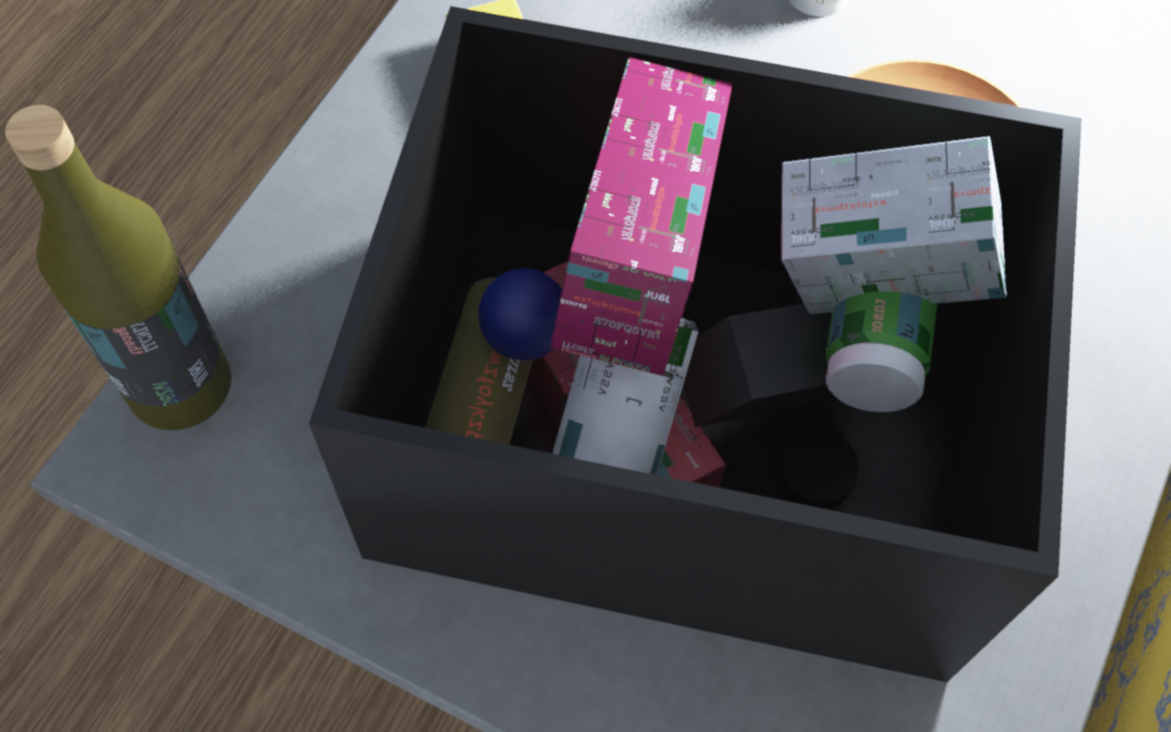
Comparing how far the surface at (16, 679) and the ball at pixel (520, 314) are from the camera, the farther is the surface at (16, 679).
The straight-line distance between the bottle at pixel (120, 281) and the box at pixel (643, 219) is 31.1 centimetres.
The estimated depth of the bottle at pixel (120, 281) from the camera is 78.6 centimetres.
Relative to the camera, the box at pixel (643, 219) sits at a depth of 73.5 centimetres.
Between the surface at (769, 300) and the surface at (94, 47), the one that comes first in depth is the surface at (769, 300).
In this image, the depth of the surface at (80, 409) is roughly 169.9 centimetres.
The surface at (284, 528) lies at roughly 92.2 centimetres from the camera.
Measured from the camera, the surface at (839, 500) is 92.4 centimetres away.
